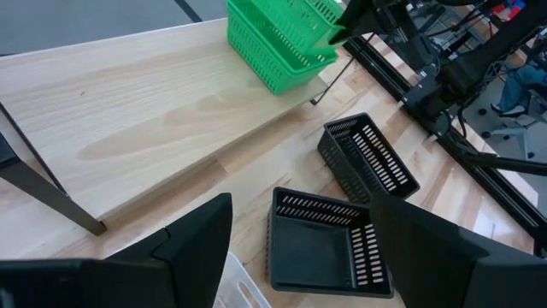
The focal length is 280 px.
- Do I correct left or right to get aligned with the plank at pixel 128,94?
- Left.
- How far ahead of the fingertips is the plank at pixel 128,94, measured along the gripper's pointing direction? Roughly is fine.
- 0.23 m.
